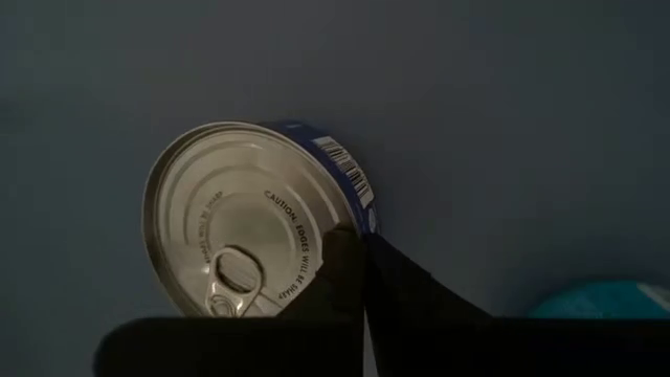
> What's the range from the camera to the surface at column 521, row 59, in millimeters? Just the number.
126
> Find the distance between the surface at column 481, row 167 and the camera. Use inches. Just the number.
5.4
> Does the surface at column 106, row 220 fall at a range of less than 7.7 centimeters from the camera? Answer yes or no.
no
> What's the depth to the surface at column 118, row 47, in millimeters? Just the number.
162
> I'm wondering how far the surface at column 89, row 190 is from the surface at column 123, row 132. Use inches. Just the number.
1.7
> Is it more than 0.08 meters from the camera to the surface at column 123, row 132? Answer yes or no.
yes
